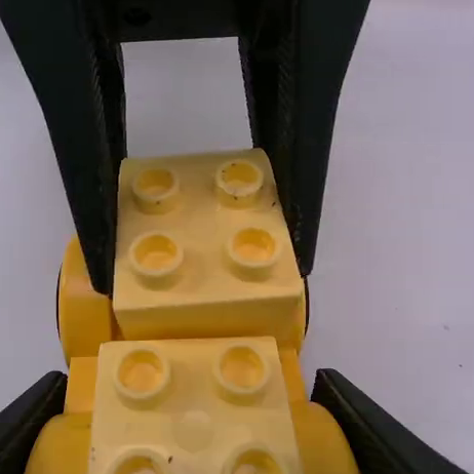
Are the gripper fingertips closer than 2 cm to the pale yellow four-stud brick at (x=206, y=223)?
no
